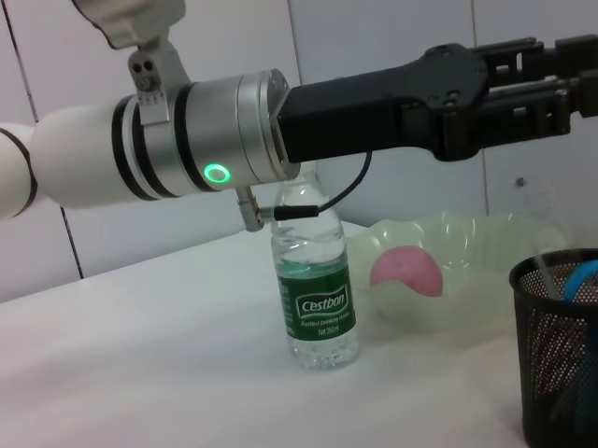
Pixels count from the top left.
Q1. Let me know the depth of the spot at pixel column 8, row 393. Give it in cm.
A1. 51.1 cm.

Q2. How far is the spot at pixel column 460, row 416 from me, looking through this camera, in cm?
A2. 37.9 cm.

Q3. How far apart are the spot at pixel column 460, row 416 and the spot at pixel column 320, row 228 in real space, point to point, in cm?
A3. 16.4 cm.

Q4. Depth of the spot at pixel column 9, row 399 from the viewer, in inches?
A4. 19.7 in.

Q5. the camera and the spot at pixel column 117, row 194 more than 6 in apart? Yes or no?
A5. Yes.

